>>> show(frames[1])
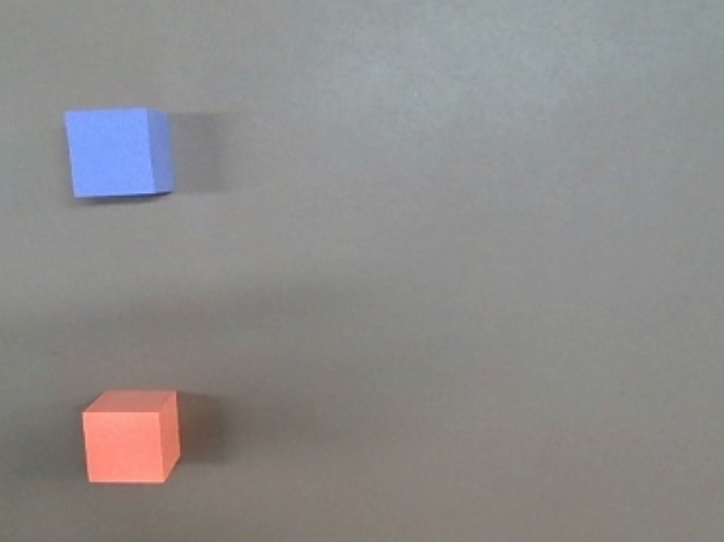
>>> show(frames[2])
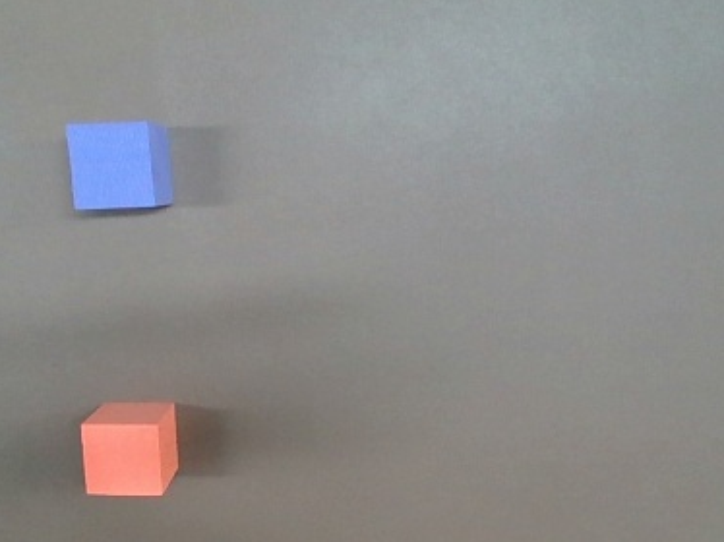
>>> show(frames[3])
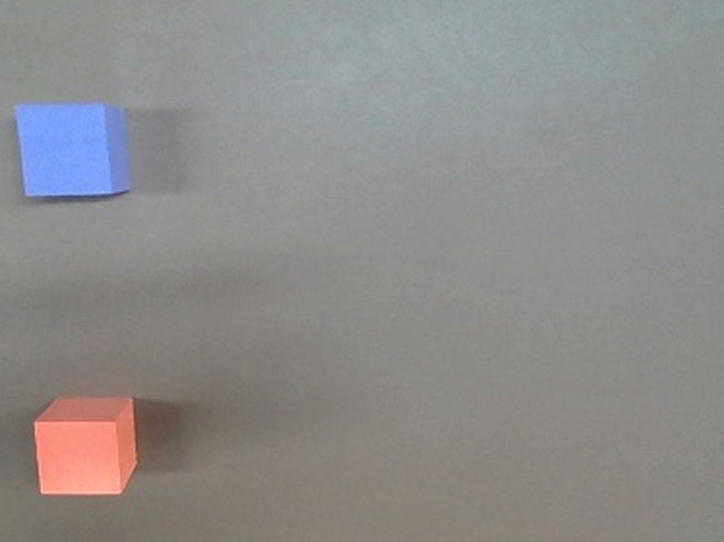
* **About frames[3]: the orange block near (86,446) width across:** 0.08 metres
